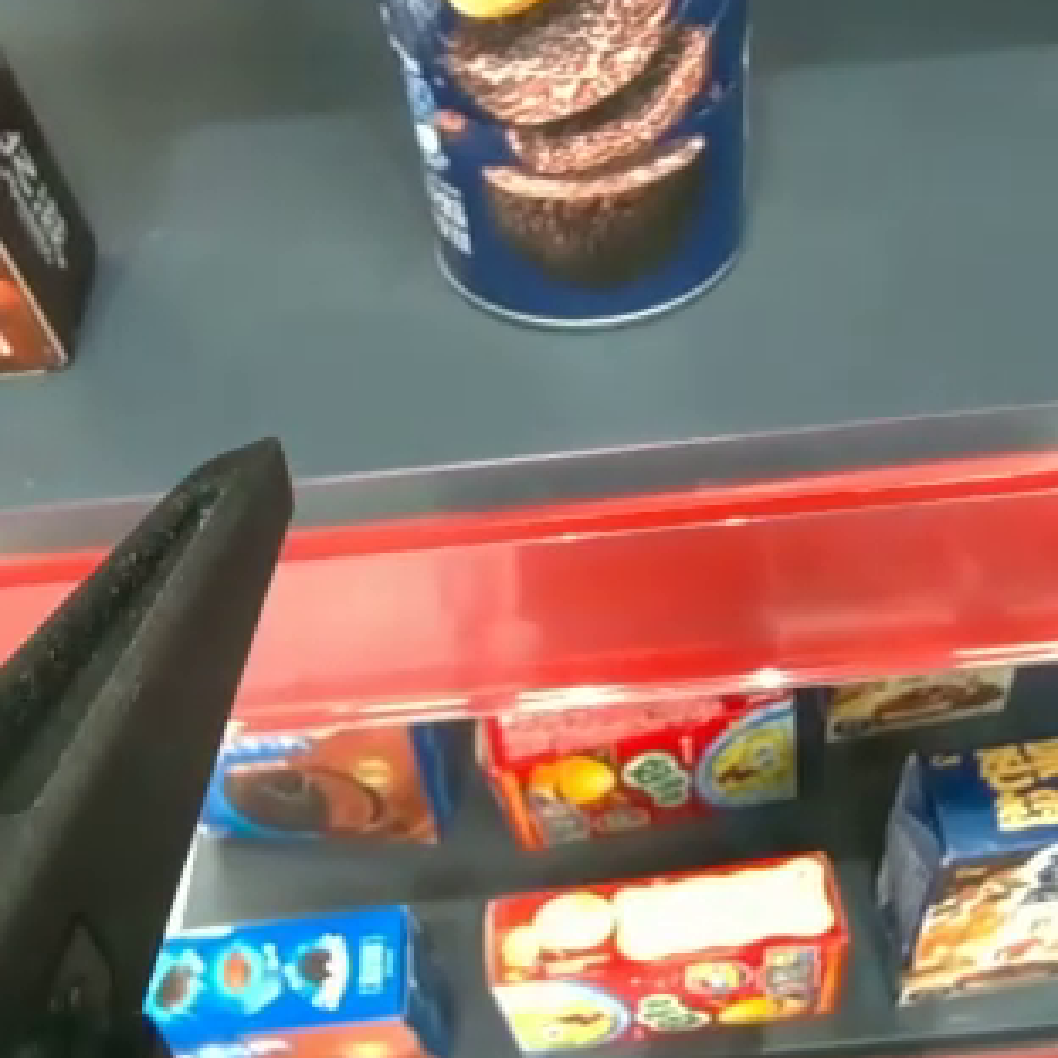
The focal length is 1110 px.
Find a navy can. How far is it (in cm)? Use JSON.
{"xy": [567, 28], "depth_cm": 18.1}
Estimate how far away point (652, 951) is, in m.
0.47
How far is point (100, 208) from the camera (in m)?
0.27
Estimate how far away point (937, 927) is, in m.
0.47
